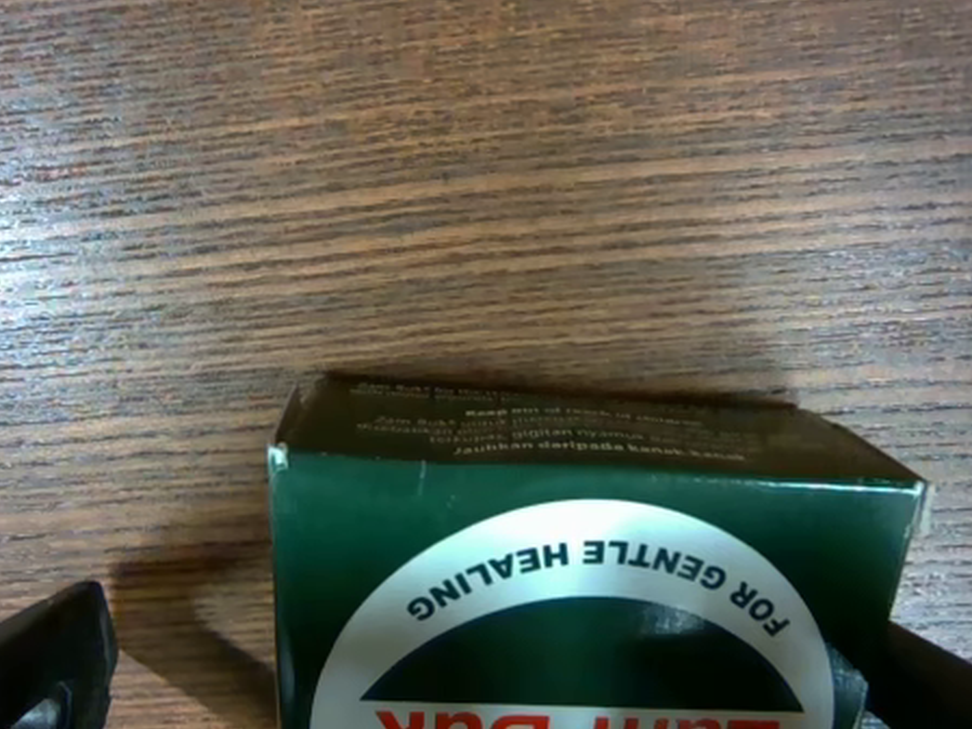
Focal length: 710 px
**In this image, how far are the gripper's fingertips from the dark green Zam-Buk box near 581,515, in centimetres?**
3.4

